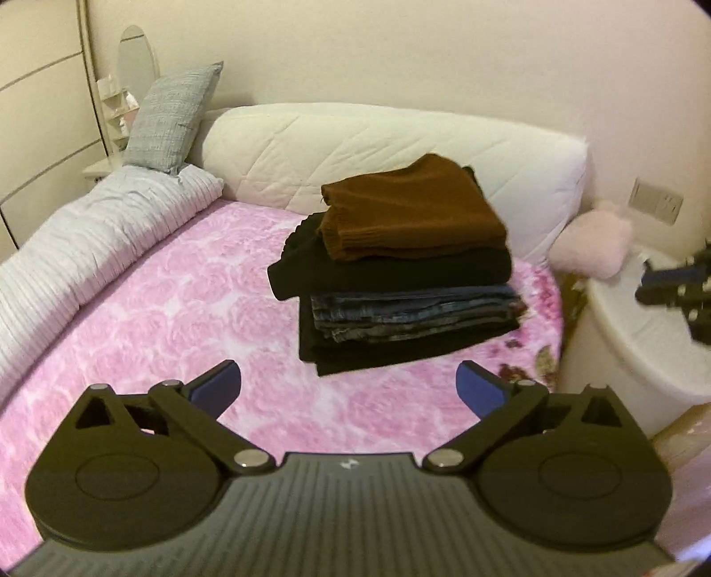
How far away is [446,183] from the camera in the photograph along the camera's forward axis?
20.03 inches

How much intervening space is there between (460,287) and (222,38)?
1106 millimetres

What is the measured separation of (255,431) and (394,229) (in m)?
0.338

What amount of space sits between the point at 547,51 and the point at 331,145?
580 millimetres

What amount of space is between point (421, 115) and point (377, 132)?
0.374 ft

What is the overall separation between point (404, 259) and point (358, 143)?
16.04 inches

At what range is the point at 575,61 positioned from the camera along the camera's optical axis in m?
0.492

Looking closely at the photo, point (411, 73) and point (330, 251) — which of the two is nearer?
point (330, 251)

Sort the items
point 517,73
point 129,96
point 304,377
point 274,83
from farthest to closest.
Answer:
point 129,96
point 274,83
point 517,73
point 304,377

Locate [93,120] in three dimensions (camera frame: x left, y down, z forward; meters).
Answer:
(1.533, -0.973, 1.343)

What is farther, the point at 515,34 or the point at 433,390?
the point at 515,34

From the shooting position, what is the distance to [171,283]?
69.0cm

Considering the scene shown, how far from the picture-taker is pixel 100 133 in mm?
1389

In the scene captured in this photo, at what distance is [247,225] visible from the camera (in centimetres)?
84.3

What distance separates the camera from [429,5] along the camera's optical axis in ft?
1.875

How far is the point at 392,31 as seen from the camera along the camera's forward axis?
0.654 m

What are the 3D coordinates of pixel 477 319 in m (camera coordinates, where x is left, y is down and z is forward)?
(-0.193, 0.056, 0.480)

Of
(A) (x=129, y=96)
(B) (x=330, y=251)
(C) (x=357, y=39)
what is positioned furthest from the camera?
(A) (x=129, y=96)

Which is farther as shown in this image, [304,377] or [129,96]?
[129,96]

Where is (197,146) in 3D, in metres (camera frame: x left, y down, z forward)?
(0.490, -0.438, 0.915)

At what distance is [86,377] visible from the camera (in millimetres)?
485

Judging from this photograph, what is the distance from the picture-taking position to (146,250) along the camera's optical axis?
77.7 centimetres

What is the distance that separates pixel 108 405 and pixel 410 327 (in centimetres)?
43.5
